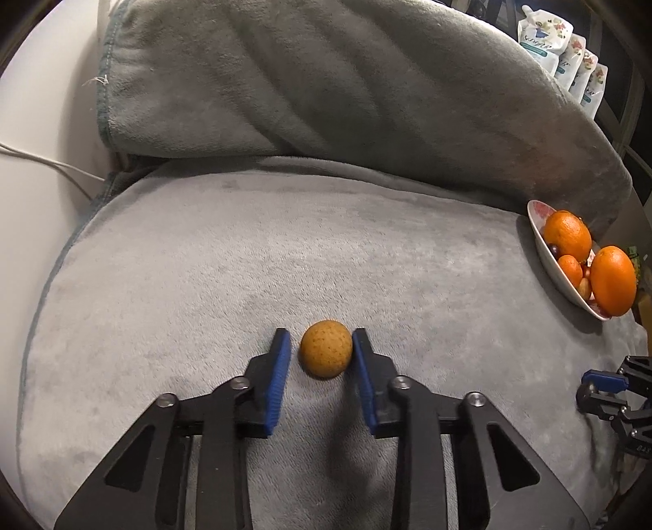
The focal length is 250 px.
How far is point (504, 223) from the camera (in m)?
0.23
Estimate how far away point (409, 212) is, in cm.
20.3
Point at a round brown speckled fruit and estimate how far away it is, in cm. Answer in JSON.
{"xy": [327, 343], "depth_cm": 10.6}
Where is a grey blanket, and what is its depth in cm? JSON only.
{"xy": [177, 284], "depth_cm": 13.1}
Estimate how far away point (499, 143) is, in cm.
17.5
